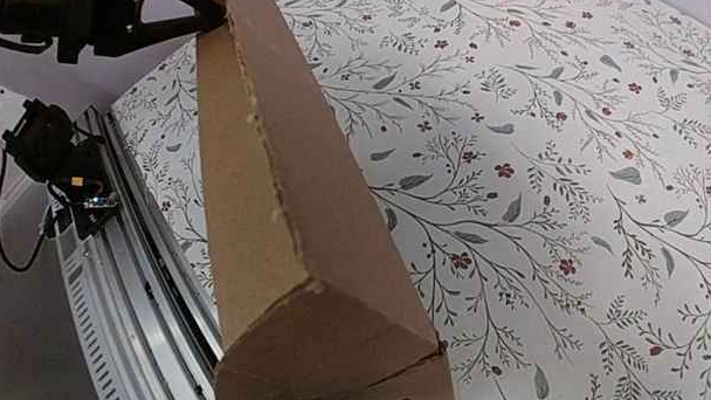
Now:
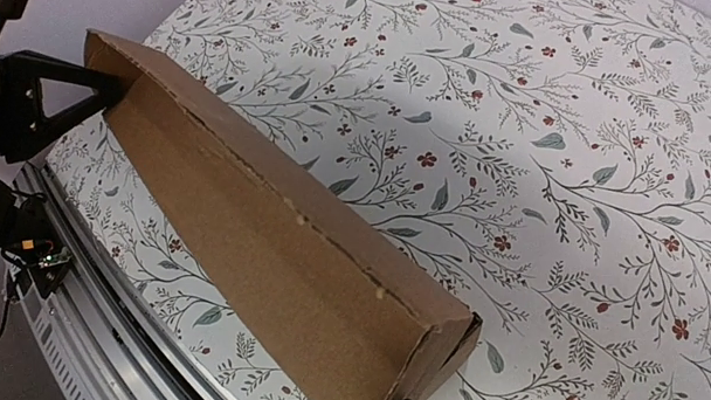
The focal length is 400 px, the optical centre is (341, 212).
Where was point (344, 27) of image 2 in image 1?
[436, 30]
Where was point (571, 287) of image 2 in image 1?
[628, 324]
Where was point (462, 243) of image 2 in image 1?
[527, 260]
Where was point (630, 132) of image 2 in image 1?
[705, 181]
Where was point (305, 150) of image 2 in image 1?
[382, 140]
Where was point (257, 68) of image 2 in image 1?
[344, 54]
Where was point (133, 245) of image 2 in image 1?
[186, 202]
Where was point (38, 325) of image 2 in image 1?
[68, 264]
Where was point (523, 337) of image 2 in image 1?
[573, 366]
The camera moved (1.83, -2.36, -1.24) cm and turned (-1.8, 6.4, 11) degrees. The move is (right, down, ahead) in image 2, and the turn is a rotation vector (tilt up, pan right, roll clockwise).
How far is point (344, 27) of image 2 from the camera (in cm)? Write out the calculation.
In image 1: (436, 30)
Lens distortion: too large to triangulate
Depth ≈ 47.4 cm
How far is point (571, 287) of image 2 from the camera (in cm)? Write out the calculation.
In image 1: (628, 324)
Lens distortion: too large to triangulate
Depth ≈ 28.1 cm
